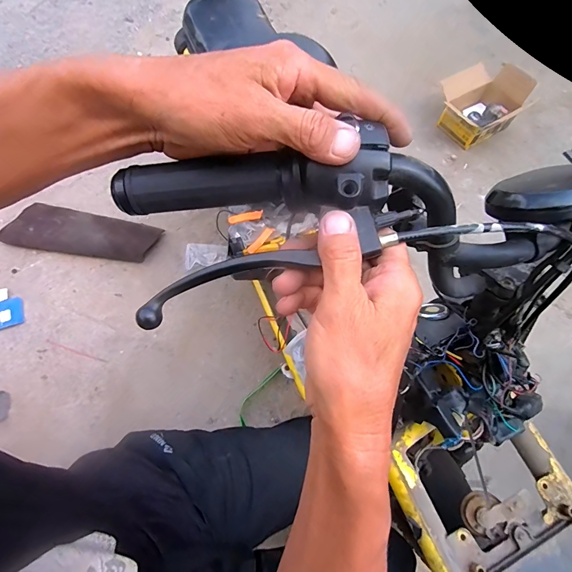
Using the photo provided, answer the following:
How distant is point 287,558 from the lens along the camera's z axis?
9.82 inches

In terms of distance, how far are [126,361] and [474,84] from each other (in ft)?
5.889

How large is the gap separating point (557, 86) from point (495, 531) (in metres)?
1.823

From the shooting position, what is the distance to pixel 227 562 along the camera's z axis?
468 millimetres

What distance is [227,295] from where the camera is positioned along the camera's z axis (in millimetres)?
1207

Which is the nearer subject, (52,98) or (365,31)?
(52,98)

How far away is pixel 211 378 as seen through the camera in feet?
3.636

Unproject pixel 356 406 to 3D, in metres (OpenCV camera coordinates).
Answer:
(0.037, 0.064, 0.184)

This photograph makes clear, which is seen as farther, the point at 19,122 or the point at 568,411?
the point at 568,411

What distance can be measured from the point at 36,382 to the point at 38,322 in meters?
0.194

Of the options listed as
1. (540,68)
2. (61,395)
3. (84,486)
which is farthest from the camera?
(540,68)

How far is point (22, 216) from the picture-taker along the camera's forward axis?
4.074ft

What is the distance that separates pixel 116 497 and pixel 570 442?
1.284 metres

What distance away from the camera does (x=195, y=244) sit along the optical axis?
51.34 inches

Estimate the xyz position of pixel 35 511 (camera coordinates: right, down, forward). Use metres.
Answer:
(-0.193, 0.174, 0.267)

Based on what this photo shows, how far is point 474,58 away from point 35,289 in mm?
2183

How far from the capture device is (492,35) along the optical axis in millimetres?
1749

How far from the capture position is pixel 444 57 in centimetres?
174.7

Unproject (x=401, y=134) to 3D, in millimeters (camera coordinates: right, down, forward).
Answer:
(76, -100, 228)

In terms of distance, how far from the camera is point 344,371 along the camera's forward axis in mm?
187

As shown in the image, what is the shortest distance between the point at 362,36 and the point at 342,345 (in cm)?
214.6

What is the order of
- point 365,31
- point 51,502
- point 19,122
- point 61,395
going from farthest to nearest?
point 365,31
point 61,395
point 51,502
point 19,122

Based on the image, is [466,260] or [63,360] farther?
[63,360]
